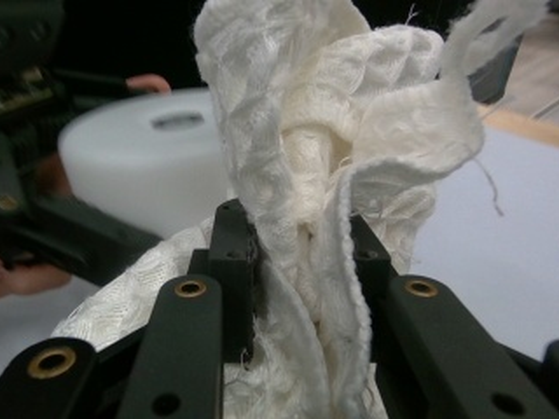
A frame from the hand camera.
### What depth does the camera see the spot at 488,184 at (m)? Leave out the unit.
0.331

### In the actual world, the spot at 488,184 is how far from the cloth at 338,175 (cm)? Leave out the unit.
29.0

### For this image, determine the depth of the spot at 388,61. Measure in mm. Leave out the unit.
95

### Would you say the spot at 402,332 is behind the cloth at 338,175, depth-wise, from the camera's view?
no

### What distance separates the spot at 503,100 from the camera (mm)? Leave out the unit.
1899

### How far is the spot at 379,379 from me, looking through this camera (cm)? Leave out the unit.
7.5

